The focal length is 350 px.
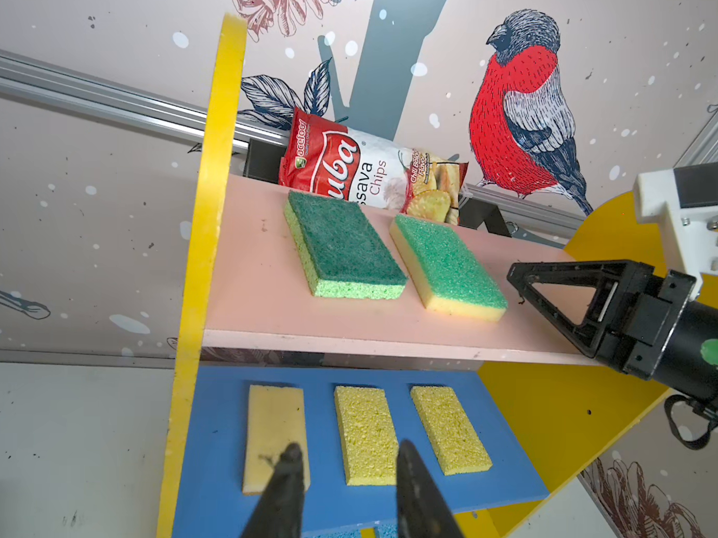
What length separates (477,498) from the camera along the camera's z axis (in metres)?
0.47

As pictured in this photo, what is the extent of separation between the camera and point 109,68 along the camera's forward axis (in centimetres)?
40.0

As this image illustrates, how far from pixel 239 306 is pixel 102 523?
0.43 meters

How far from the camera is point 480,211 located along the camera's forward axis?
0.59 m

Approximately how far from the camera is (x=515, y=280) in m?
0.29

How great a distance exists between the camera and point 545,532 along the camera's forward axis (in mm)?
636

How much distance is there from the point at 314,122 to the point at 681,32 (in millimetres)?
600

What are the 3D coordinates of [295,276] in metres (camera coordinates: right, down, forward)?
(-0.046, 0.004, 0.250)

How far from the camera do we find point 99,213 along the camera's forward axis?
0.49 m

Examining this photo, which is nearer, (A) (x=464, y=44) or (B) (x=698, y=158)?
(A) (x=464, y=44)

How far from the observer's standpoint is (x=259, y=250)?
10.20 inches

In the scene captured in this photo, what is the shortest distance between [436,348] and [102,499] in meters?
0.49

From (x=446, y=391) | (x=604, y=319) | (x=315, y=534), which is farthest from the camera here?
(x=446, y=391)

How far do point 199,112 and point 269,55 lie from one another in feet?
0.38

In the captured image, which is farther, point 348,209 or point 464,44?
point 464,44

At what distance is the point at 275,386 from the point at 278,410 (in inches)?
2.03

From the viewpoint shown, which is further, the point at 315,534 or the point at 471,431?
the point at 471,431

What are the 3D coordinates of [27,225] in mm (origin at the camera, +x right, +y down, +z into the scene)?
(-466, -58, 474)

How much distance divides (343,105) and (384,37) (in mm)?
98

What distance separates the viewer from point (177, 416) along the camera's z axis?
0.709 ft

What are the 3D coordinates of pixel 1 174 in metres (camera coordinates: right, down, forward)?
(-0.461, -0.115, 0.432)

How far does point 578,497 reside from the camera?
71.6cm

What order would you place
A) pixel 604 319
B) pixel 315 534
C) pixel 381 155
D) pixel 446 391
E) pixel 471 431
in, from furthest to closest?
pixel 446 391 → pixel 471 431 → pixel 381 155 → pixel 315 534 → pixel 604 319
